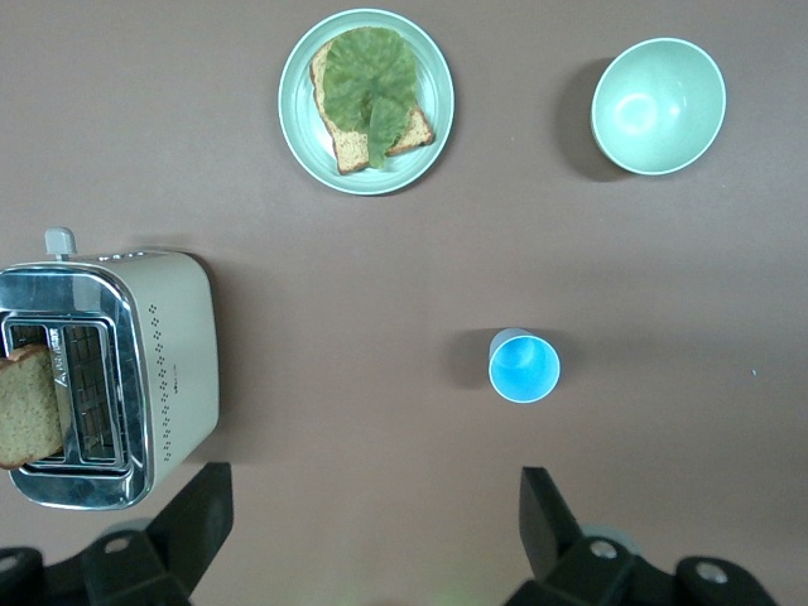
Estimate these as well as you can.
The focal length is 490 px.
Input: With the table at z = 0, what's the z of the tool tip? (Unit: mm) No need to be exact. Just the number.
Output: 453
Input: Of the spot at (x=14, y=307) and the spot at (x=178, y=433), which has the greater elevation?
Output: spot at (x=14, y=307)
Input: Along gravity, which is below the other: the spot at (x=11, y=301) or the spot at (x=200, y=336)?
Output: spot at (x=200, y=336)
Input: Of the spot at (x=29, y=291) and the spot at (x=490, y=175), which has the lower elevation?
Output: spot at (x=490, y=175)
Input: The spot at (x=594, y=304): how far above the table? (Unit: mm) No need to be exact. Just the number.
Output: 0
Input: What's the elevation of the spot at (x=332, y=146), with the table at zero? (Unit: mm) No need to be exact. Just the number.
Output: 15
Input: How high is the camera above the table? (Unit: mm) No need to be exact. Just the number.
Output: 602
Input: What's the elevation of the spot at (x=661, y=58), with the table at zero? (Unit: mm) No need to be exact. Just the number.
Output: 31
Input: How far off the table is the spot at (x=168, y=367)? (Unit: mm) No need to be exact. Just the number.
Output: 132
